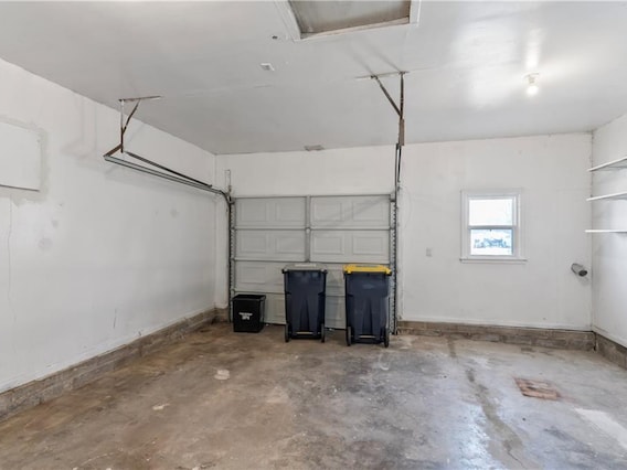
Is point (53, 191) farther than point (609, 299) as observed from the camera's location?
No

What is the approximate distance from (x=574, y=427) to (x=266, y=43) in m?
3.51

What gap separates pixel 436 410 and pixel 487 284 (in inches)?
99.7

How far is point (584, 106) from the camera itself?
3.51 m

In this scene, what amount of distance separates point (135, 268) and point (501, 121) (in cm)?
455

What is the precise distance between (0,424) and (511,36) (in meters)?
4.47

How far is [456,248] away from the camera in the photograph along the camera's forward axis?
4805 millimetres

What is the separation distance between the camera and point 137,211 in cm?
387

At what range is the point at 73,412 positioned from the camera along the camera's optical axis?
8.71ft

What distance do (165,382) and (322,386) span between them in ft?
4.94

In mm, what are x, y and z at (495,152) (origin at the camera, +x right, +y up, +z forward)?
(2474, 1122, 4683)

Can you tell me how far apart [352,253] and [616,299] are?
3.13m

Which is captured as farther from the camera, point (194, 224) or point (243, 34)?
point (194, 224)

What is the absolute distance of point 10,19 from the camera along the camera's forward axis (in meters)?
2.02

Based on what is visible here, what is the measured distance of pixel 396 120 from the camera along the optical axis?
3967mm

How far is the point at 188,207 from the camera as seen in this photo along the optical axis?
4886mm

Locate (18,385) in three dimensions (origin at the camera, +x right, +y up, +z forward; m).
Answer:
(-2.31, -1.18, 2.63)

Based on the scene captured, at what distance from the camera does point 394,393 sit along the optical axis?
304 cm

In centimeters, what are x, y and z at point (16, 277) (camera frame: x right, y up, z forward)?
(-231, -33, 261)

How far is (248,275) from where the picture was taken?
5.50 meters

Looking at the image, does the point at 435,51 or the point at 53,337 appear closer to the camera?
the point at 435,51

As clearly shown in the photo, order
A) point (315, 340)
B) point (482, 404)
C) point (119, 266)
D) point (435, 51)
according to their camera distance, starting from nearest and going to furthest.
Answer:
point (435, 51)
point (482, 404)
point (119, 266)
point (315, 340)

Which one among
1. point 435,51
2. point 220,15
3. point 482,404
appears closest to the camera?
point 220,15
